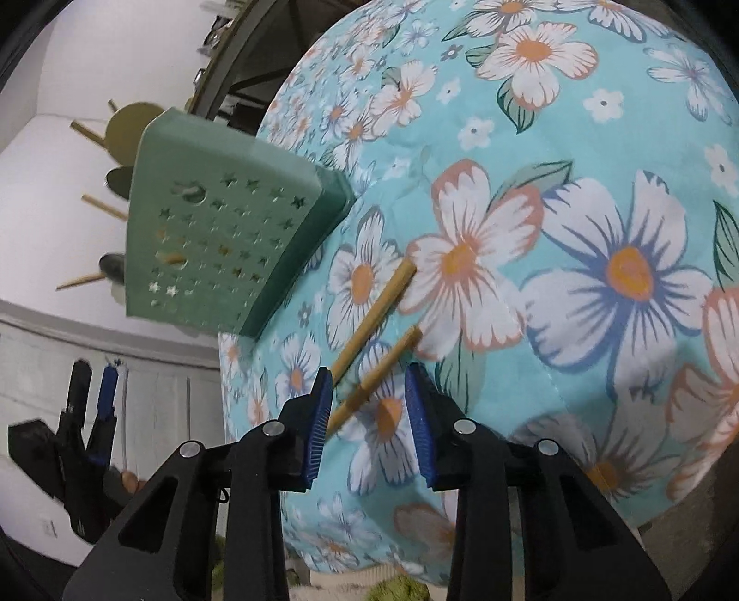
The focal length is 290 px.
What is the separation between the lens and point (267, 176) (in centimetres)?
15.1

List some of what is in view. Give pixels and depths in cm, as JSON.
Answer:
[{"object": "floral tablecloth", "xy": [578, 153], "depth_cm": 6.7}]

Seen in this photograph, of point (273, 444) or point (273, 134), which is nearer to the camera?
point (273, 444)

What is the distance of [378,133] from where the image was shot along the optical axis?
167mm

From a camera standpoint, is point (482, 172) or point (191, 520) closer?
point (191, 520)

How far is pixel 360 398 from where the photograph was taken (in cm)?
13.3

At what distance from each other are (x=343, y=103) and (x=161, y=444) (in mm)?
1709

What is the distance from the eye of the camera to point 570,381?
0.220ft

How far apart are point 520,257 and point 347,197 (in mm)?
131

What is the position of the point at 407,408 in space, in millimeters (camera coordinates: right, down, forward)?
(16, 41, 107)

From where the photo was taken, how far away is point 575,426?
6.3cm

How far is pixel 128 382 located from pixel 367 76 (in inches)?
69.85

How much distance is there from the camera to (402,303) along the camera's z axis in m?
0.126

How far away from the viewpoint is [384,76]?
0.174 meters

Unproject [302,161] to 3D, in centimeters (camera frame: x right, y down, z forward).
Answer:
(-4.6, -10.4, 18.4)

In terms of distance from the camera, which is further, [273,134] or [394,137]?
[273,134]

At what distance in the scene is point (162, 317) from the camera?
0.703ft

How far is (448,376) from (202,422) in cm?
173.5
